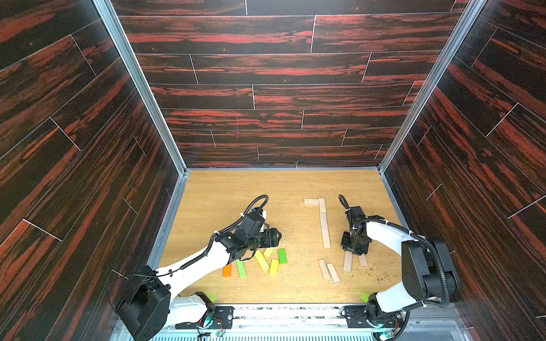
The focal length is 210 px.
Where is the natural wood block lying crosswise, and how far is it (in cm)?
(307, 201), 106.0 cm
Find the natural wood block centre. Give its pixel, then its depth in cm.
(324, 226), 98.1 cm
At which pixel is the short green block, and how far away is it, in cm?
(282, 252), 90.0 cm
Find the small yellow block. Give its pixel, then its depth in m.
(273, 269), 0.851 m
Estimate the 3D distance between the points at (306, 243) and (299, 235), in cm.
5.0
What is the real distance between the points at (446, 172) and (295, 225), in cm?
63.1
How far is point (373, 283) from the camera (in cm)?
82.6
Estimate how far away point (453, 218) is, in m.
0.76
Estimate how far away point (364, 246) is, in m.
0.82
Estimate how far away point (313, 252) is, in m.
0.90
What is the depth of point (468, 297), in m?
0.72
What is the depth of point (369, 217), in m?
0.70
